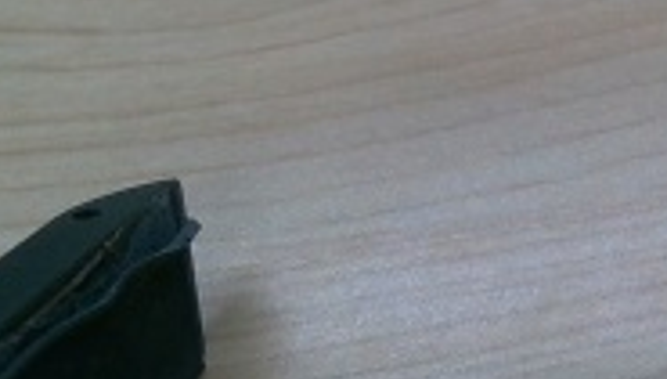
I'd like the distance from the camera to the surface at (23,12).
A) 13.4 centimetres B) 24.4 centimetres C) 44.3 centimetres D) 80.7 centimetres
A) 13.4 centimetres
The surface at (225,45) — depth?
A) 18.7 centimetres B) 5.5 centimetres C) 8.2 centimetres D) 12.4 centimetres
D) 12.4 centimetres
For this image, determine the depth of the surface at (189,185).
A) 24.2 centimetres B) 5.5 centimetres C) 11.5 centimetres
C) 11.5 centimetres
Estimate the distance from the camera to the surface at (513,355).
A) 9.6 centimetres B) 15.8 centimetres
A) 9.6 centimetres
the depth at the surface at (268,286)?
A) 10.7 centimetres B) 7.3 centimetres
A) 10.7 centimetres
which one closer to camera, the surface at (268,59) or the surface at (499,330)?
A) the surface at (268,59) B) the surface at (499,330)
B) the surface at (499,330)
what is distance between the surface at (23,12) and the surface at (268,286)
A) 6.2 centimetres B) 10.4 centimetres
A) 6.2 centimetres
